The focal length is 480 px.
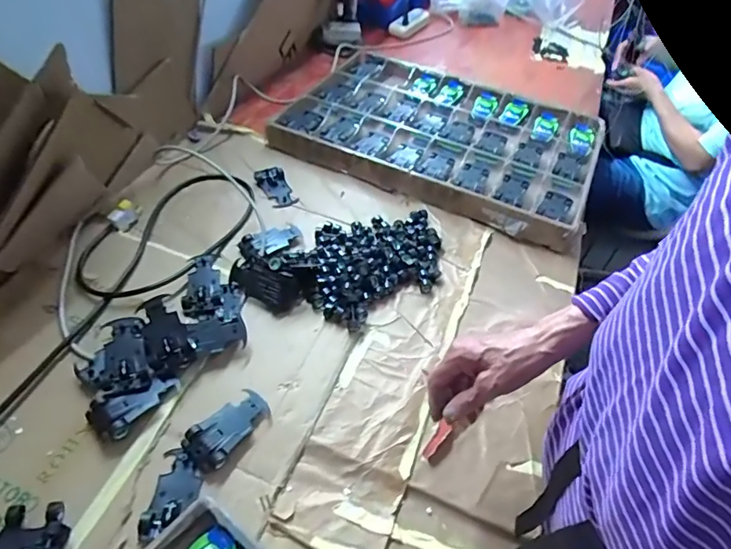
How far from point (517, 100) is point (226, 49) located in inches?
27.02

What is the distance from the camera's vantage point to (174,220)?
87.0 cm

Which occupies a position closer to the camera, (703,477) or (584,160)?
(703,477)

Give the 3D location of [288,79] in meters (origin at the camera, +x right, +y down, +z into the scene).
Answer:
(-0.197, -0.496, 1.225)

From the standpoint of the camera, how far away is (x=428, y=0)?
1557 mm

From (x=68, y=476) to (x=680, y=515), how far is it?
609 mm

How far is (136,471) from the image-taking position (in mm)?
569

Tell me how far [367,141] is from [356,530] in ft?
2.379

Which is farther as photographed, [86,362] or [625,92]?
[625,92]

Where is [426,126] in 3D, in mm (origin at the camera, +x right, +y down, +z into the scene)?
(136, -331, 1073)

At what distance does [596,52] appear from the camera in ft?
4.901

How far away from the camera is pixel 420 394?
663mm

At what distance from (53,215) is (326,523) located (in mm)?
658

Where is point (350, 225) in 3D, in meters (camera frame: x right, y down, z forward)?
(-0.028, -0.091, 0.886)

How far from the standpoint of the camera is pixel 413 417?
64.1cm

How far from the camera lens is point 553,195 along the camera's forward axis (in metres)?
0.951

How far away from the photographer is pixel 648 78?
1243mm

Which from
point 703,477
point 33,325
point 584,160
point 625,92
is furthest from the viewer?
point 625,92

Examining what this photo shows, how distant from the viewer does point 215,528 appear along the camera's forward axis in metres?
0.503

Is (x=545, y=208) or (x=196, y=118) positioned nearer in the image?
(x=545, y=208)

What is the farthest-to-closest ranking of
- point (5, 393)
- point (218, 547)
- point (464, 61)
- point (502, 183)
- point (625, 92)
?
point (464, 61) → point (625, 92) → point (502, 183) → point (5, 393) → point (218, 547)

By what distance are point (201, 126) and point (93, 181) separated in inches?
11.24

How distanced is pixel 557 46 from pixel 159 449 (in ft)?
5.153
